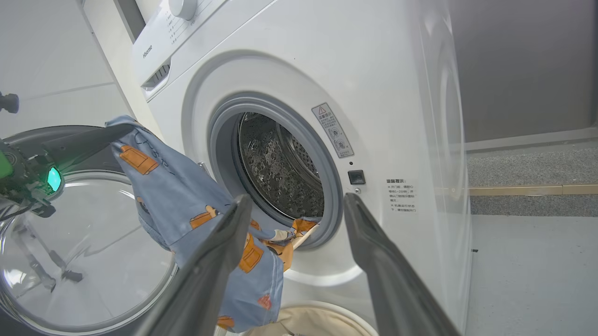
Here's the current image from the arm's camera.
<question>Range to pixel x=51, y=39?</question>
<answer>159.3 centimeters.</answer>
<question>How far apart are pixel x=476, y=277 and pixel x=462, y=295 in real space, point to point?</question>
<answer>23.5 centimeters.</answer>
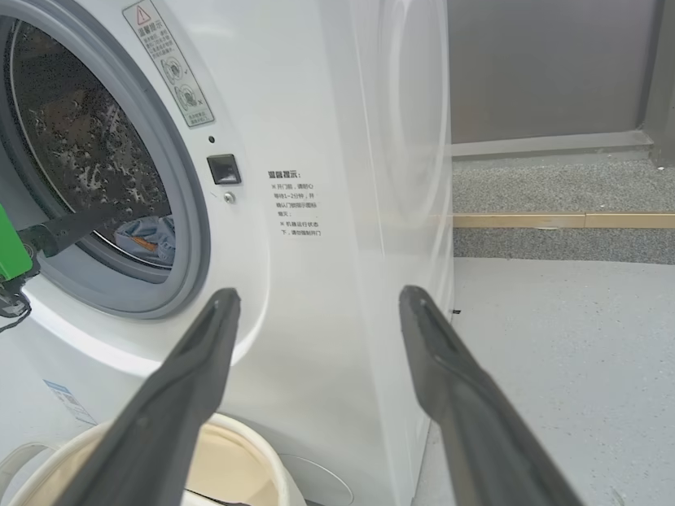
<question>Range to pixel x=564, y=103?</question>
<answer>99.6 centimeters.</answer>
<question>How far apart are the wooden strip near x=656, y=220 and pixel x=497, y=93 in real space, point to point?</question>
<answer>46.8 centimeters.</answer>
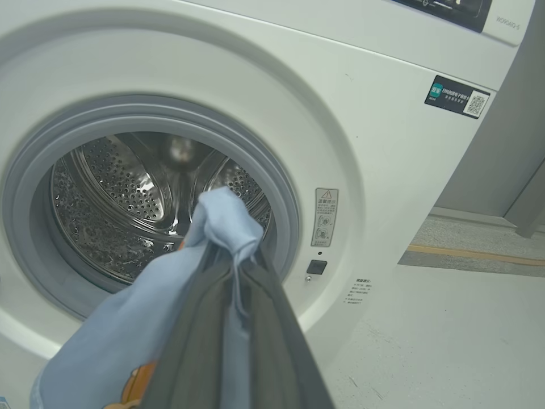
<question>Range to pixel x=380, y=61?</question>
<answer>23.3 centimeters.</answer>
<question>How far apart are pixel x=301, y=309 and pixel x=461, y=387 in real space, point to point?</question>
<answer>78.5 centimeters.</answer>
